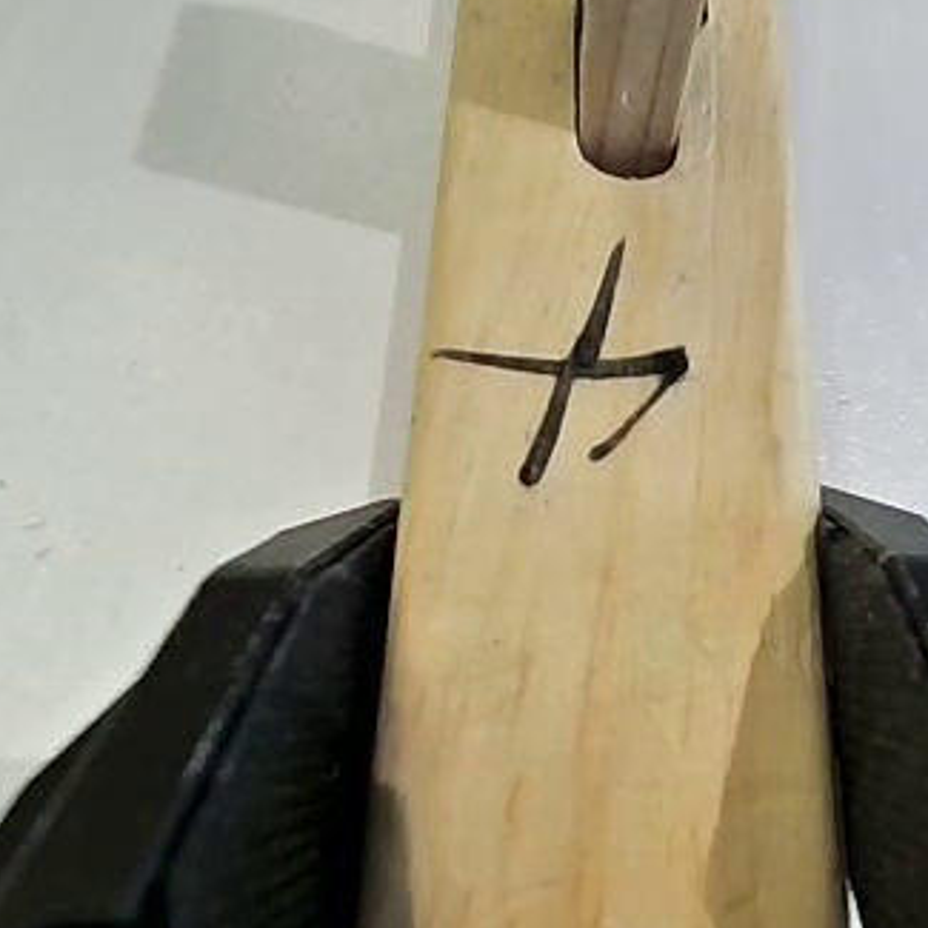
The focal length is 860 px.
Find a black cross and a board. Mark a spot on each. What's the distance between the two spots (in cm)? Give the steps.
Black cross: pixel (583, 364), depth ≈ 9.4 cm
Board: pixel (601, 926), depth ≈ 7.3 cm
Gap across the image ≈ 5.0 cm
Depth gap = 9.4 - 7.3 = 2.1 cm
Straight-line distance = √(gap across the image² + depth gap²) = √(5.0² + 2.1²) = 5.4 cm
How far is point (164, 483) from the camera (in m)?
0.112
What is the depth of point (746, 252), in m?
0.097
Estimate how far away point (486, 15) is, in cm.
10.9
